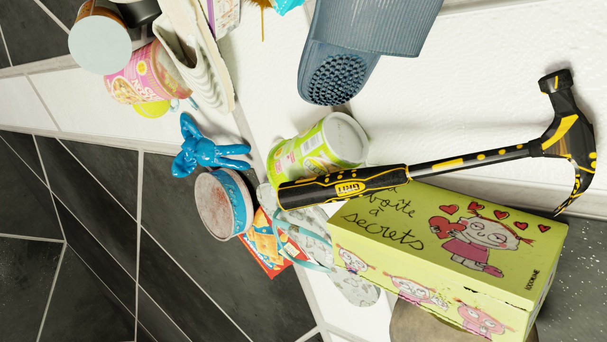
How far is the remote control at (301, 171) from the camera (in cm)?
65.0
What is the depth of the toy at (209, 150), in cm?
74.2
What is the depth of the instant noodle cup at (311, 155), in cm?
54.8
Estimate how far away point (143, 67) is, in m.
0.62
